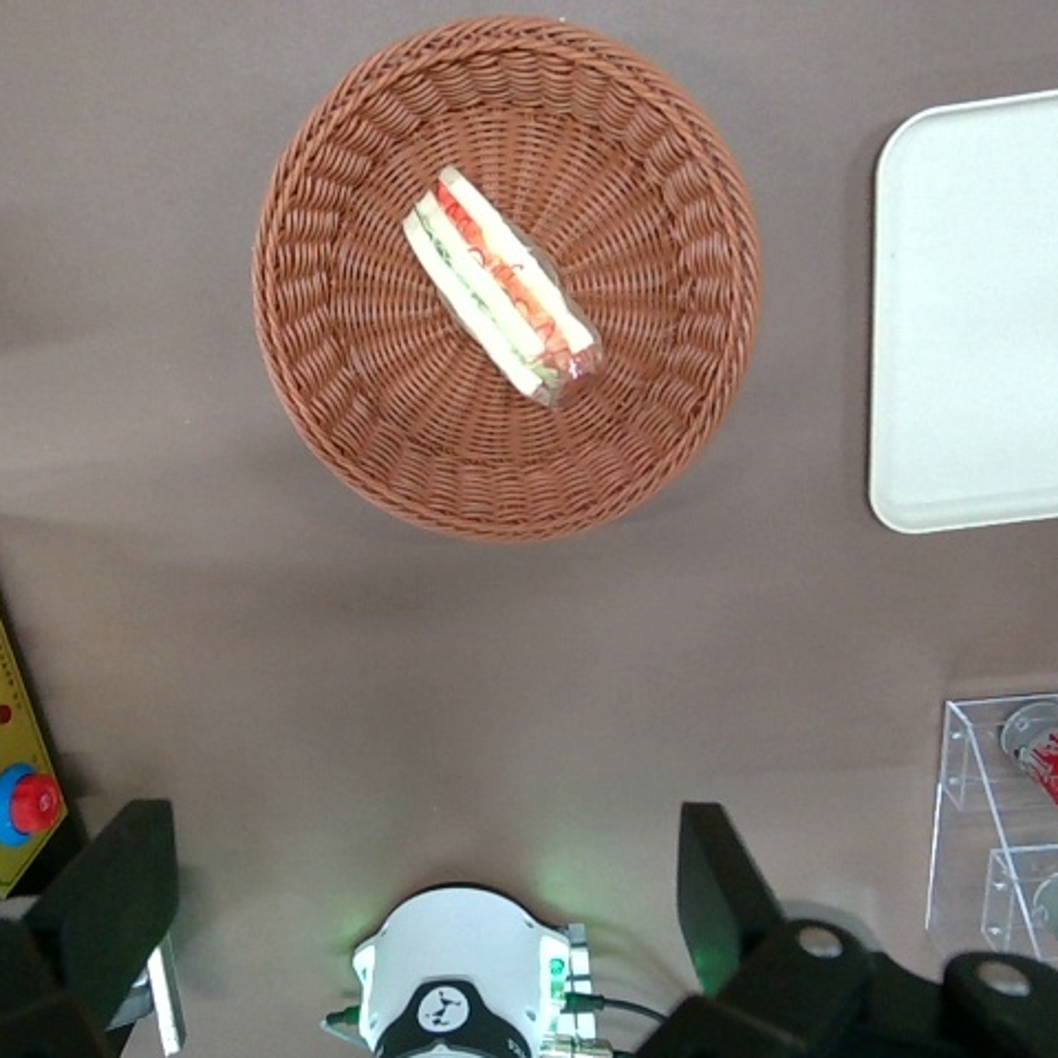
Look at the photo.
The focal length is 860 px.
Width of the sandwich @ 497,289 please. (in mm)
51 mm
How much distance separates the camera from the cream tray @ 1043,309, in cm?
53.5 cm
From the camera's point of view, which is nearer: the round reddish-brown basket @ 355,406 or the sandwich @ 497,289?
the sandwich
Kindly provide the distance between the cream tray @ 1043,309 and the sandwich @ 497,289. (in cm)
35.6 cm
